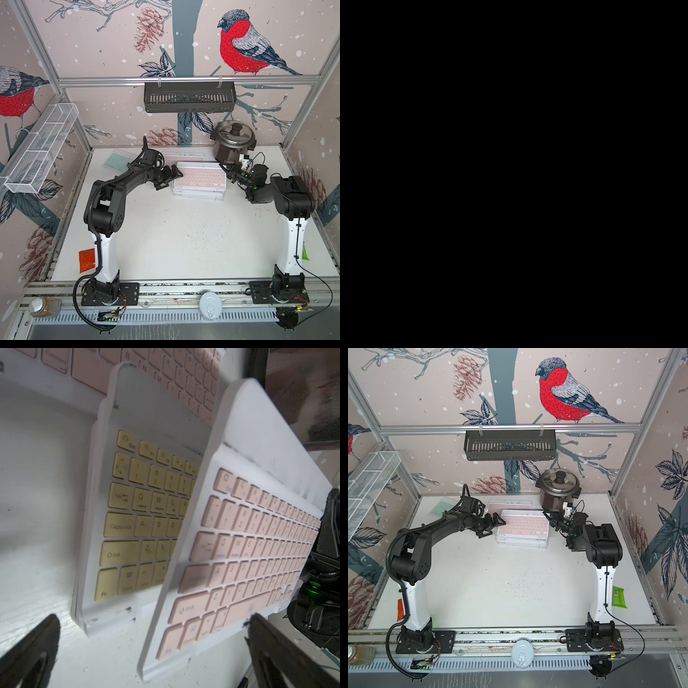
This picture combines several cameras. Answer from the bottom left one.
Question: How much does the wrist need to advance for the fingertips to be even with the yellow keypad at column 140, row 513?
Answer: Along the gripper's pointing direction, the yellow keypad at column 140, row 513 lies ahead of the fingertips by 0.057 m.

